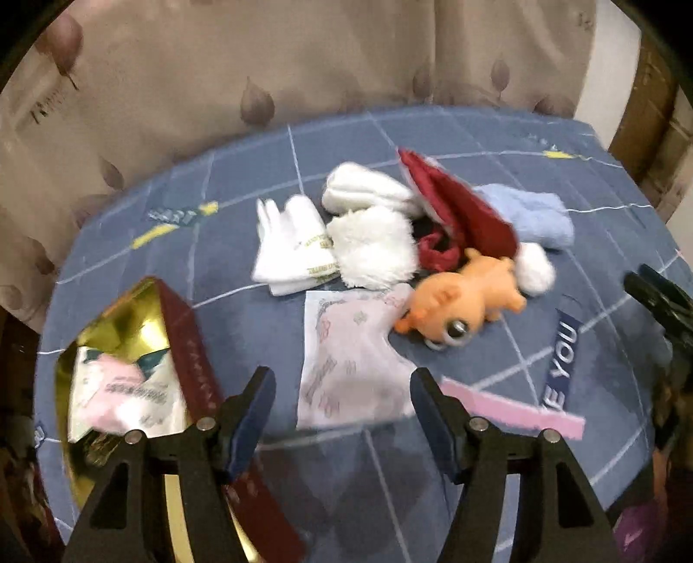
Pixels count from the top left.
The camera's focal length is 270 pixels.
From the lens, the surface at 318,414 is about 149 millimeters away.
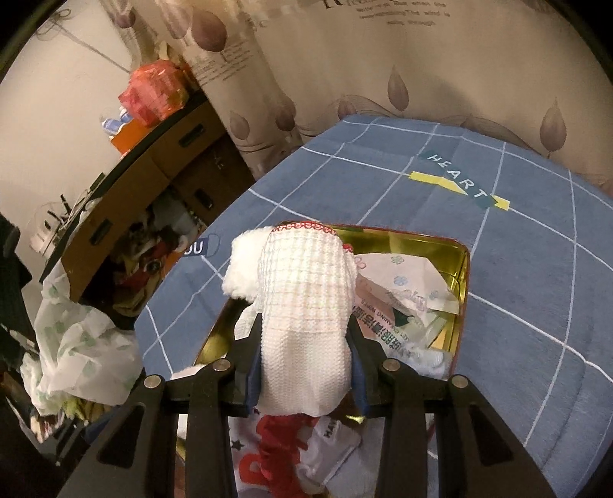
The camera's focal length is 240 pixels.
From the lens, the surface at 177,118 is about 561 millimeters away.
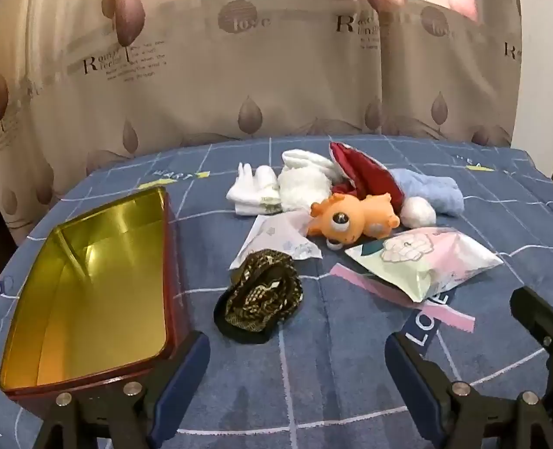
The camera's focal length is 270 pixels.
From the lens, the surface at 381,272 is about 202 millimeters away.
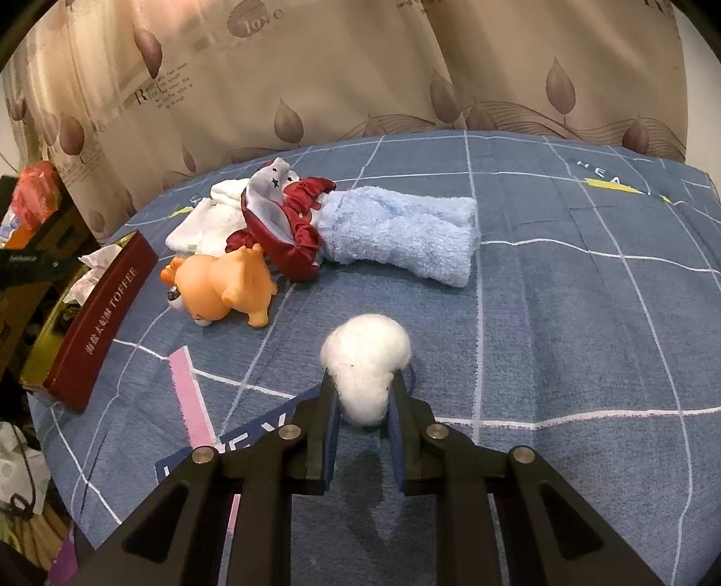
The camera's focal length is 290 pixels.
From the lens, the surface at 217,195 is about 229 millimeters away.
